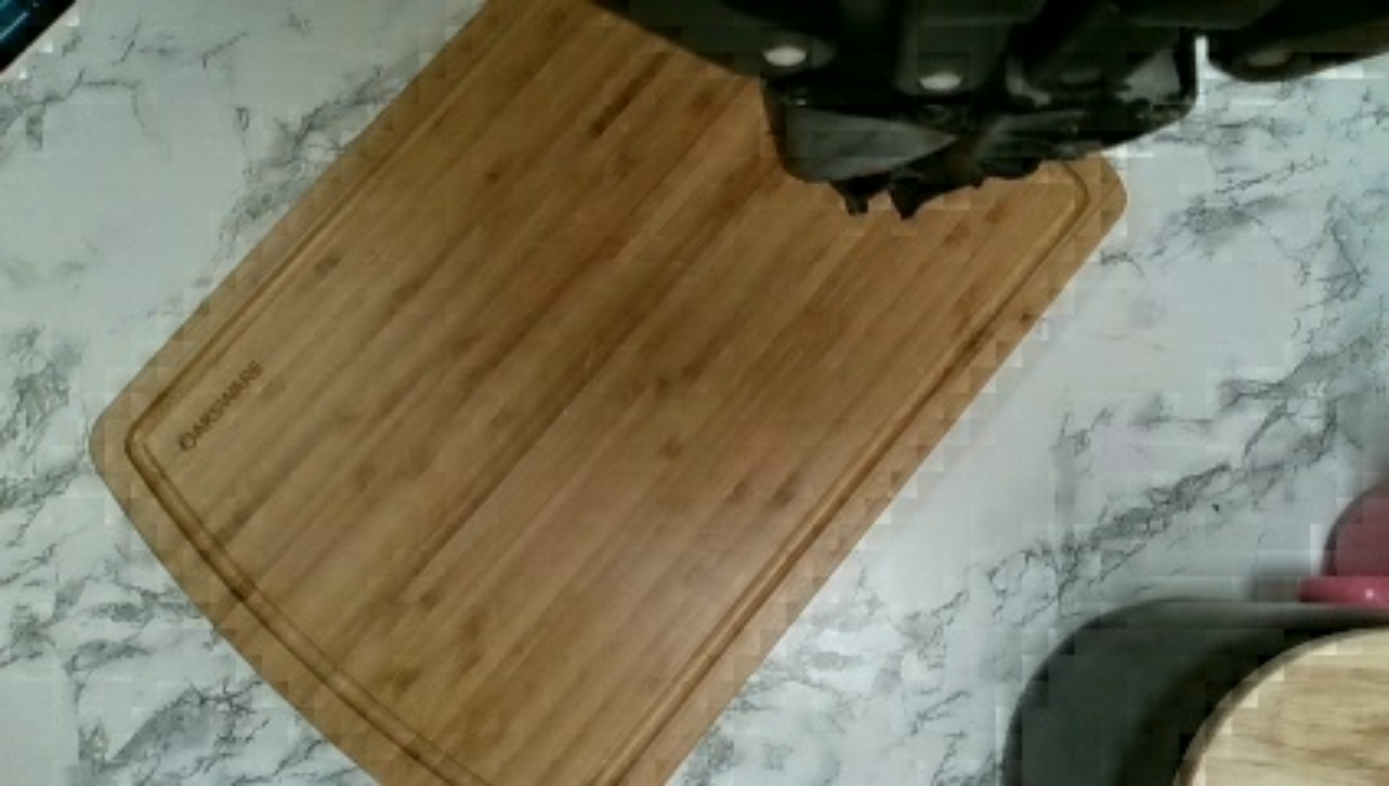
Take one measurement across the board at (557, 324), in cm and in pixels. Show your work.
Physical size ≈ 29.5 cm
Endpoints: (347, 155), (845, 555)
Size in the image = √((845 − 347)² + (555 − 155)²) = 639 px
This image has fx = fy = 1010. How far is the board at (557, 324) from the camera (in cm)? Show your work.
Depth = focal length × physical size ÷ size in the image = 1010 × 29.5 ÷ 639 = 46.6 cm
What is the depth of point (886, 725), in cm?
42.7
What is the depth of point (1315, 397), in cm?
45.6
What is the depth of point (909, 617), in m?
0.436
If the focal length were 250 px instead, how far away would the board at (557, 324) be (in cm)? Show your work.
Depth = focal length × physical size ÷ size in the image = 250 × 29.5 ÷ 639 = 11.5 cm
